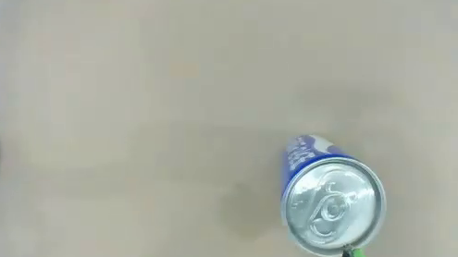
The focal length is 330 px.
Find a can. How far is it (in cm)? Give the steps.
Pixel: (331, 202)
Endpoints: (282, 192), (385, 203)
Size in the image = sqrt((385 - 282)^2 + (203 - 192)^2) = 104 px
Physical size: about 5.3 cm
Distance = focal length * physical size / size in the image = 330 * 5.3 / 104 = 16.8 cm
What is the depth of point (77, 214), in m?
0.315
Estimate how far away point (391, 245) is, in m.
0.304
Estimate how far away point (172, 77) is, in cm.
28.4
